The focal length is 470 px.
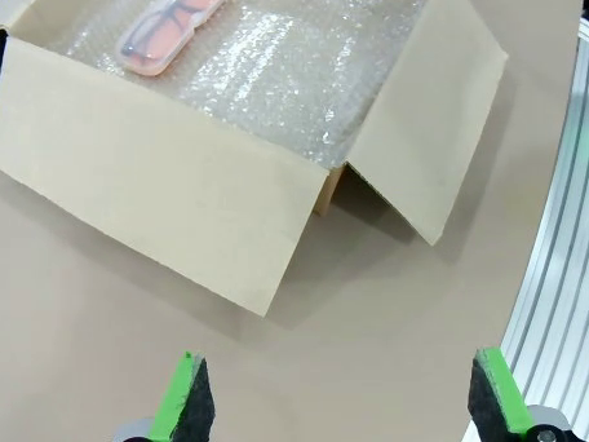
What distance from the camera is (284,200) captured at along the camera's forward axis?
34.4 cm

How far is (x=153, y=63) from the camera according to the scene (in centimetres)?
44.8

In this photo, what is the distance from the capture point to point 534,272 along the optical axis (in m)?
0.568

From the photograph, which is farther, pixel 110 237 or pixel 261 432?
pixel 110 237

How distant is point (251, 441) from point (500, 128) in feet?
1.309

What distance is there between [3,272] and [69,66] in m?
0.208

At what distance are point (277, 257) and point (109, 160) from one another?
0.163 meters

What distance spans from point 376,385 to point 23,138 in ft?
1.291

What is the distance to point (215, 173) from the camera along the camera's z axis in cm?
35.0

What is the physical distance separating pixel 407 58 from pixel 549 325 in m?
0.408

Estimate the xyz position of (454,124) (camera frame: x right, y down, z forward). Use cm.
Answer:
(14.1, -8.7, 39.5)

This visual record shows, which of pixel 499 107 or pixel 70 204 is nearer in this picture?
pixel 70 204

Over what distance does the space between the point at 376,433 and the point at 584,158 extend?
0.543 m

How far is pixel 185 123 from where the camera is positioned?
346mm

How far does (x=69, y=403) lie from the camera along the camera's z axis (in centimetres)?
36.5

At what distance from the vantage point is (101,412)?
0.365 m

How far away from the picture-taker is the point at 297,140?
17.23 inches

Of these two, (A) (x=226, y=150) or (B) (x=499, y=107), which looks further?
(B) (x=499, y=107)

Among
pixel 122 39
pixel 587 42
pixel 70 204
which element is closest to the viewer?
pixel 70 204

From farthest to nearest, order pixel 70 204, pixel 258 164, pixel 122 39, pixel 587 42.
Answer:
pixel 587 42 > pixel 122 39 > pixel 70 204 > pixel 258 164

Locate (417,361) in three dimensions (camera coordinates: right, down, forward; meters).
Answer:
(0.108, 0.123, 0.390)

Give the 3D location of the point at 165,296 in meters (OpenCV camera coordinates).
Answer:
(-0.114, 0.066, 0.400)

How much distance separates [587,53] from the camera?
71.1 cm
